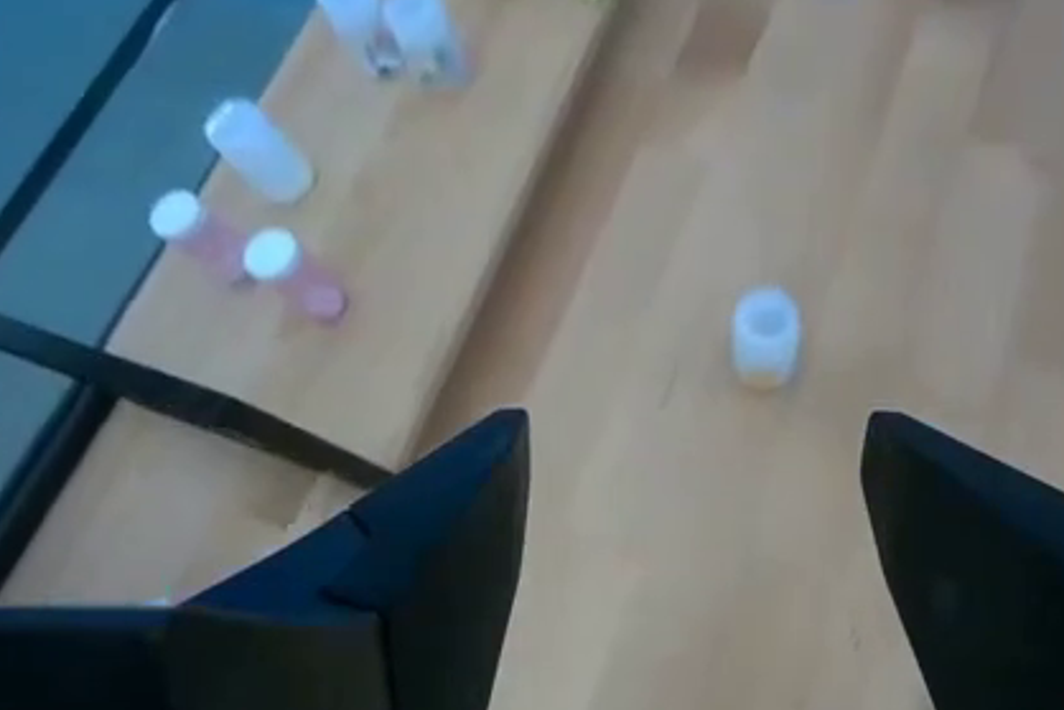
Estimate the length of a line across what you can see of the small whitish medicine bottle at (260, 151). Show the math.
Real span ≈ 6.5 cm
Edge pixels: (217, 108), (303, 195)
Span in pixels = √((303 - 217)² + (195 - 108)²) = 122 px
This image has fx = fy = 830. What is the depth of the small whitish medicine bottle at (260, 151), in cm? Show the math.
Distance = focal length · real span / span in pixels = 830 · 6.5 / 122 = 44.2 cm
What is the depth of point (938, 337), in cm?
44.6
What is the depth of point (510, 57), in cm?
50.9
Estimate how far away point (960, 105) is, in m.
0.502
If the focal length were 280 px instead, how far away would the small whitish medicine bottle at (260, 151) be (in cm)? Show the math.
Distance = focal length · real span / span in pixels = 280 · 6.5 / 122 = 14.9 cm
